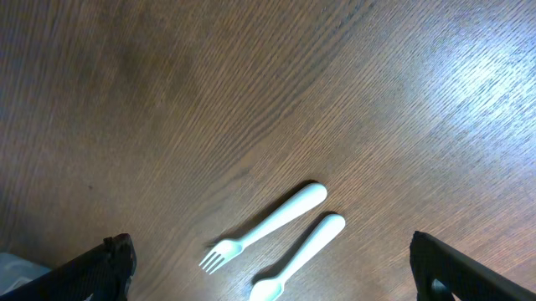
**Identify whether the fork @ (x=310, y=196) is left or right of the gripper in the image.**
right

**if the hand moves 18 centimetres straight ahead, does it still fall short of the fork
(yes/no)**
no

